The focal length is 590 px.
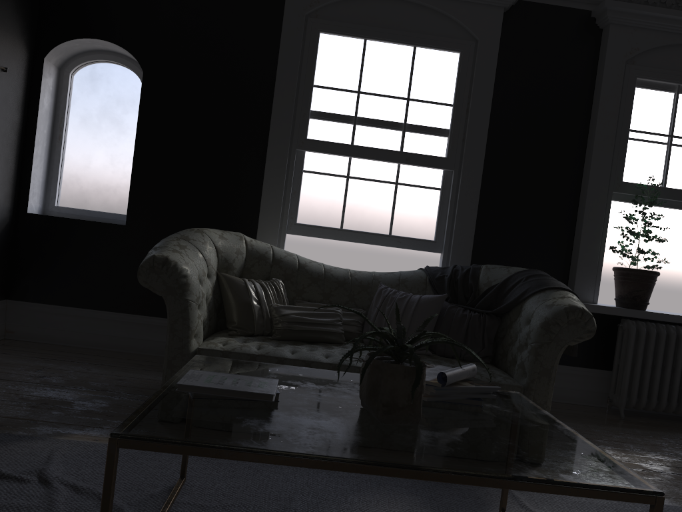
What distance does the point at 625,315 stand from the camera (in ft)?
16.4

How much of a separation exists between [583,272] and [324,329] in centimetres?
252

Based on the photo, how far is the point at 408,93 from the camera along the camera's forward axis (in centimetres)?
505

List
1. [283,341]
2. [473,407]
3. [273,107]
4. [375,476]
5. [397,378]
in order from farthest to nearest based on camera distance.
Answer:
[273,107]
[283,341]
[375,476]
[473,407]
[397,378]

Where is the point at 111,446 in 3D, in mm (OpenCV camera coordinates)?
(-575, 447, 1479)

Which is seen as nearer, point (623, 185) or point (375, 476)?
point (375, 476)

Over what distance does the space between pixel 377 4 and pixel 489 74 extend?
112 centimetres

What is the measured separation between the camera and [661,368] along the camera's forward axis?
16.5 ft

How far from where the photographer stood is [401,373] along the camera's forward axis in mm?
1850

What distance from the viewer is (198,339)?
359 centimetres

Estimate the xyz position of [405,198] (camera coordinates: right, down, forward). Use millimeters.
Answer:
(565, -604, 5141)

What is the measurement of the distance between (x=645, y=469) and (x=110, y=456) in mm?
3337

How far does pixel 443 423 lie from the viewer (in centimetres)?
196

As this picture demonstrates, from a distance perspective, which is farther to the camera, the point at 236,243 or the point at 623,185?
the point at 623,185

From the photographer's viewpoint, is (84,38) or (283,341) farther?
(84,38)

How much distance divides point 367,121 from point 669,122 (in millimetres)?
2647

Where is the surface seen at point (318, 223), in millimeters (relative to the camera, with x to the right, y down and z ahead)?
(-199, -382, 5111)

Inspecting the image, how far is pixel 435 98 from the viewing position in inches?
200

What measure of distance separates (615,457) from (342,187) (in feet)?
9.54

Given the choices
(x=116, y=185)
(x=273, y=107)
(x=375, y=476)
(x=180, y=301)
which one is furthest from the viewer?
(x=116, y=185)

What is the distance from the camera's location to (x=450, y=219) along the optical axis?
16.7 ft

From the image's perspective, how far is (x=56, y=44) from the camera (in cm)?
498

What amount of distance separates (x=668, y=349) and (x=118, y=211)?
16.2 feet
